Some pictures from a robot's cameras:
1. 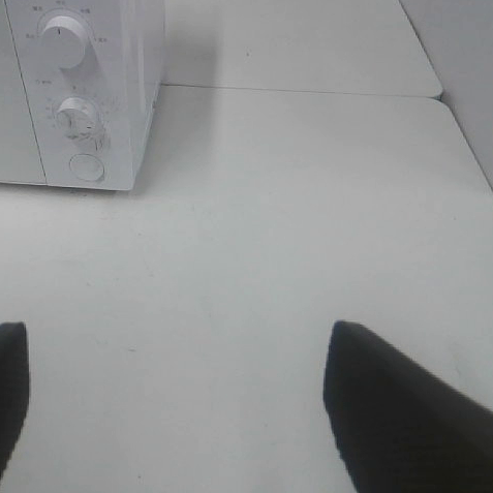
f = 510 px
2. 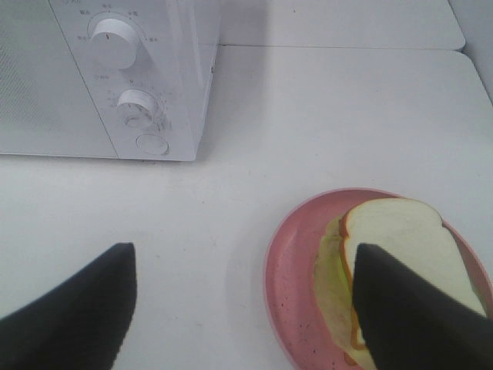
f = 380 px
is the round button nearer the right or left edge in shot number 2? left
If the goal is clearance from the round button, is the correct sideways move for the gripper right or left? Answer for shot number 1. right
